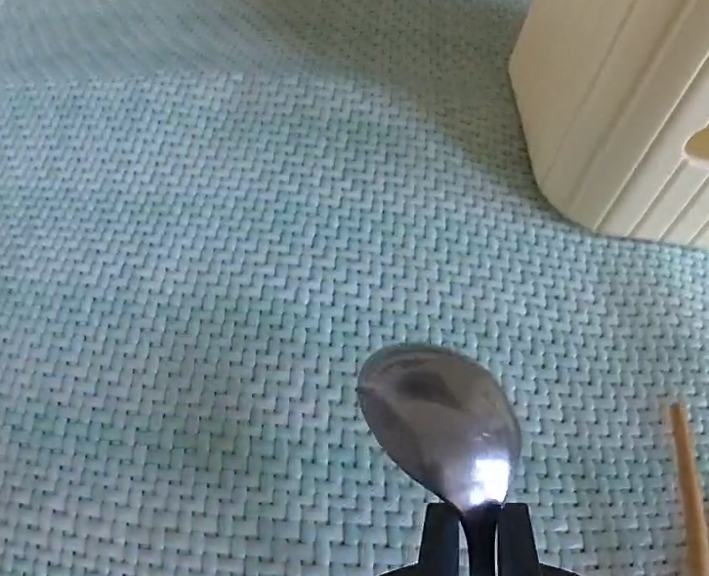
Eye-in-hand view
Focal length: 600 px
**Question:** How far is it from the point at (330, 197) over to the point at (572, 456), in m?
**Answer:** 0.125

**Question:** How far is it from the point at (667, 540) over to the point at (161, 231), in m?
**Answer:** 0.200

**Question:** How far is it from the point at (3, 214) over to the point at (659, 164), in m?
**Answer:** 0.246

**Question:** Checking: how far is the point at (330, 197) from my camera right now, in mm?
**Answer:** 223

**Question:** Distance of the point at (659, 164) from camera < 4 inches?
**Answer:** no

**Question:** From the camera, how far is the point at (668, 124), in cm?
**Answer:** 17.6

